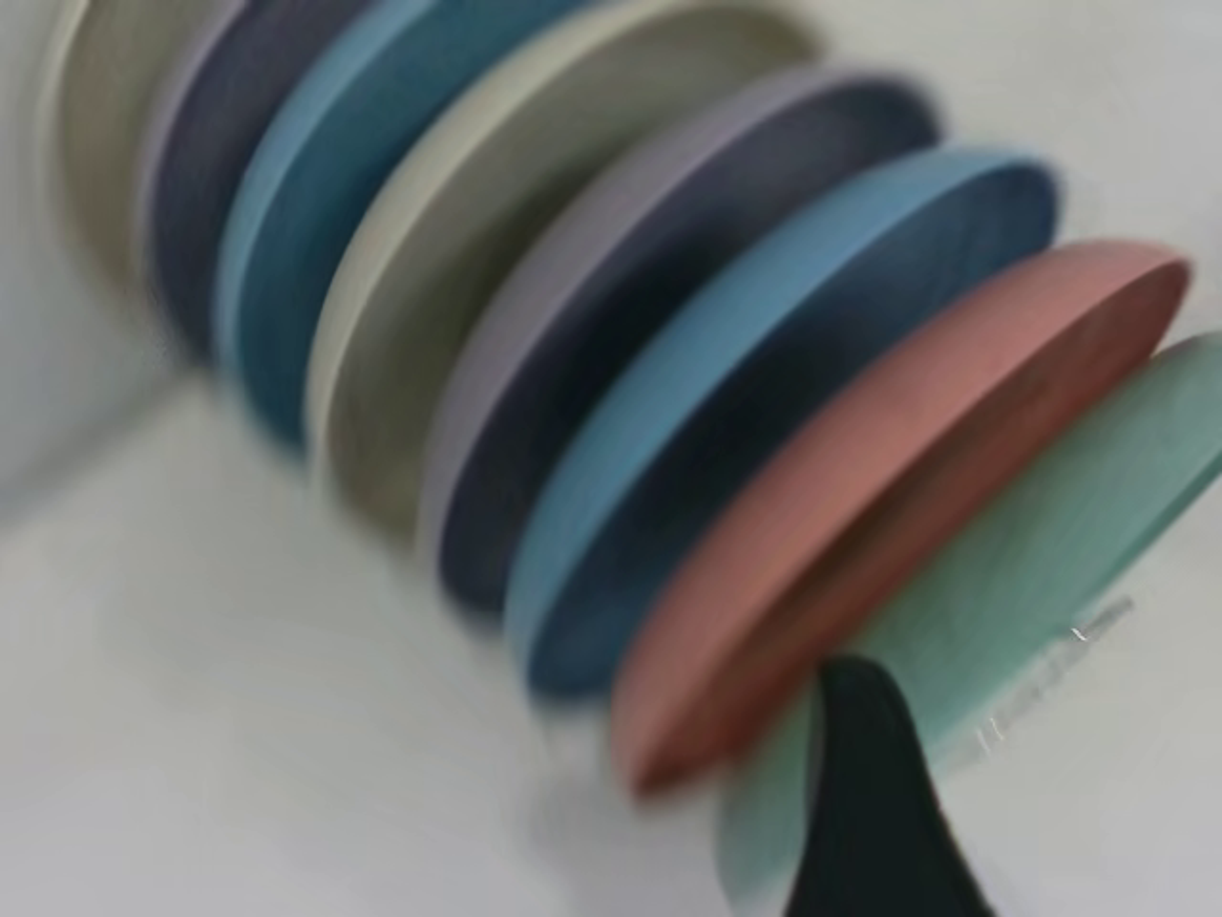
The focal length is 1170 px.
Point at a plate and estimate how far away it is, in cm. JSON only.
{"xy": [583, 564], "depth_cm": 25.2}
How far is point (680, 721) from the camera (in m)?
0.25
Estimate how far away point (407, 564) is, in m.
0.44
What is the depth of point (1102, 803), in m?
0.39
